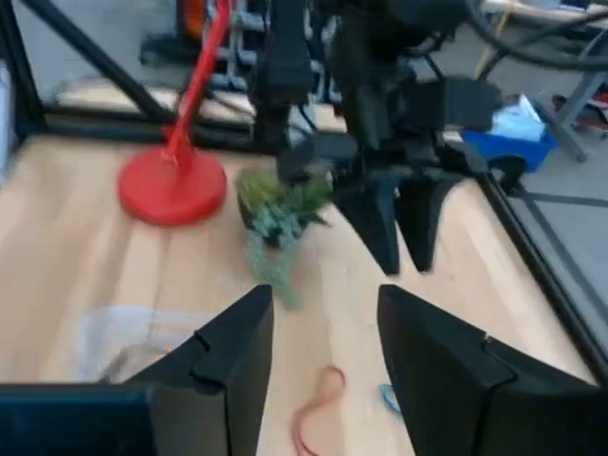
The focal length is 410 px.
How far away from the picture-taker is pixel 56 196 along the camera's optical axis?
0.51 metres

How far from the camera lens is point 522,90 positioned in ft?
10.25

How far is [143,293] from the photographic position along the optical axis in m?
0.44

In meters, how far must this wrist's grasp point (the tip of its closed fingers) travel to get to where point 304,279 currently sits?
0.39

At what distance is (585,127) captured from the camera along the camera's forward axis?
295.7 centimetres

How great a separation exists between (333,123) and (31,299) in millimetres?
548

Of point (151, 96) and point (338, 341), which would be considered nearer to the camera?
point (338, 341)

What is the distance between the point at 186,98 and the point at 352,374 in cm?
38.0

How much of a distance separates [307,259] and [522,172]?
455mm

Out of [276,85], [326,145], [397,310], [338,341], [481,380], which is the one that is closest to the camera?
[481,380]

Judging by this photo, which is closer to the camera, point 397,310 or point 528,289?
point 397,310

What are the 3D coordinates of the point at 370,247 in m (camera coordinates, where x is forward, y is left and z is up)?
(0.311, -0.049, -0.015)

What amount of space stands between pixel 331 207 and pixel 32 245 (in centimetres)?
38.4

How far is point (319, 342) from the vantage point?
0.44m

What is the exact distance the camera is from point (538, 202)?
2.24 metres

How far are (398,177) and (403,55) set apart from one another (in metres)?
0.09

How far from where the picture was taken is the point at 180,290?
451 mm

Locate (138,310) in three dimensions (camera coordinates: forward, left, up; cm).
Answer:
(42.3, 17.4, -8.7)

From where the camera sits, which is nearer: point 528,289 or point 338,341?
point 338,341

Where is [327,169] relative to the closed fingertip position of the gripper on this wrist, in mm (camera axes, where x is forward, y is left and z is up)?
(180, -11, 61)

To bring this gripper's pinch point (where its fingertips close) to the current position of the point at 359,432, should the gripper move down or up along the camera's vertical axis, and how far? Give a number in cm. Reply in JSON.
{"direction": "down", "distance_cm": 17.1}

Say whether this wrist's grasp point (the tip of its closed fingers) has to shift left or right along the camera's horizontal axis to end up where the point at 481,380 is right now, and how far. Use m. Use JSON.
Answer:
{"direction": "right", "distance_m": 0.021}

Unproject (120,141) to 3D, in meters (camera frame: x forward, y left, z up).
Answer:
(0.615, 0.280, 0.133)

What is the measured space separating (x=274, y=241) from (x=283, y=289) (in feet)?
0.19

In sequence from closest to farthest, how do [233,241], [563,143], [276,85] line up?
1. [233,241]
2. [276,85]
3. [563,143]

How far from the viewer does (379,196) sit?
0.30 meters

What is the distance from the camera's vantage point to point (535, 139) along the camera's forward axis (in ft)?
7.56
